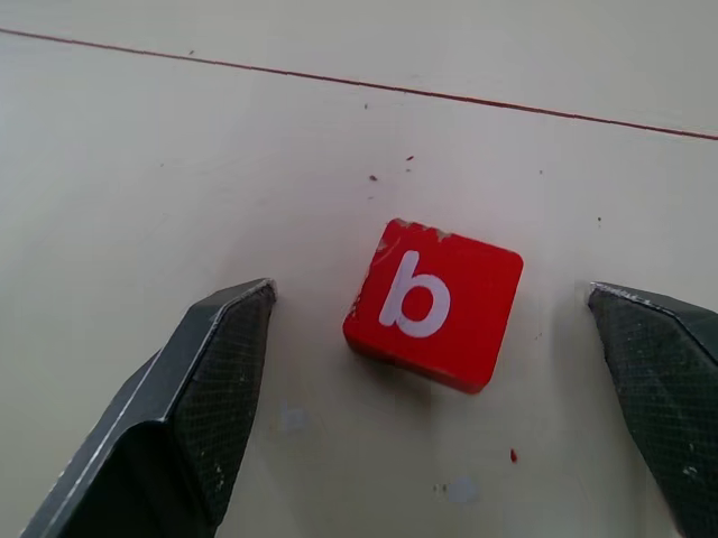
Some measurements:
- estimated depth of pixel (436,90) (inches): 5.2
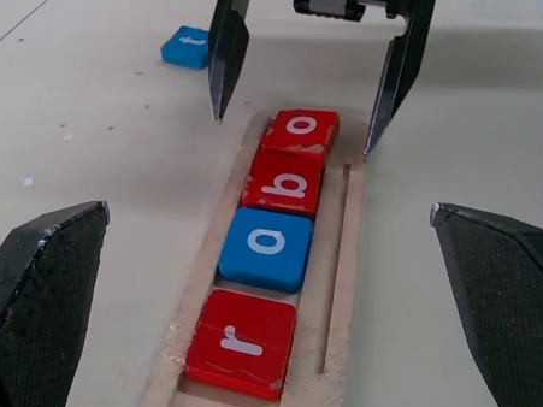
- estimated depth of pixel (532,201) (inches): 8.2
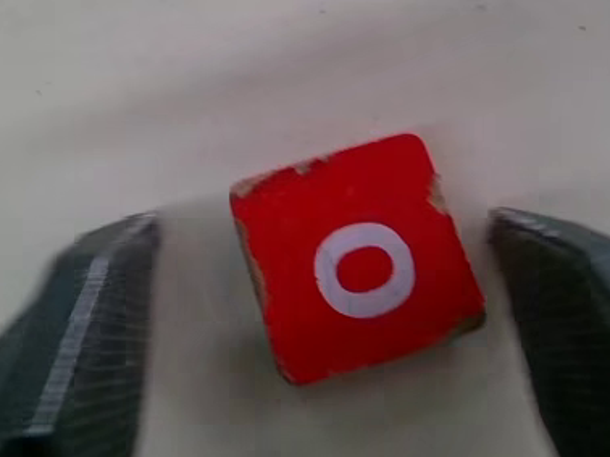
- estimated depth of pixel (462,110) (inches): 4.4
